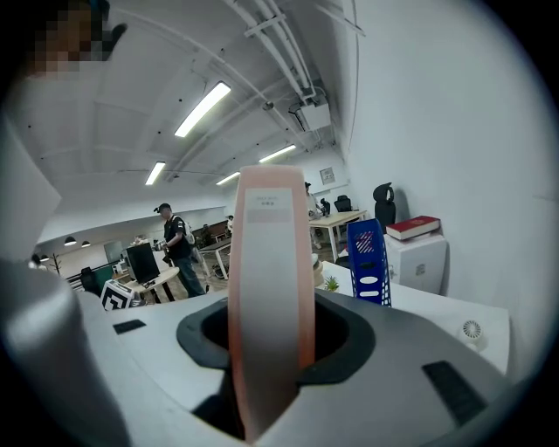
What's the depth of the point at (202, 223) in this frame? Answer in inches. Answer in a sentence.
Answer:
The point at (202, 223) has a depth from the camera of 242.2in.
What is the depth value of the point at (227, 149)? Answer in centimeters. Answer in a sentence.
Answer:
Relative to the camera, the point at (227, 149) sits at a depth of 390.9cm.
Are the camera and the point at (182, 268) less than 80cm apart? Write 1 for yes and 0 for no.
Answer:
0
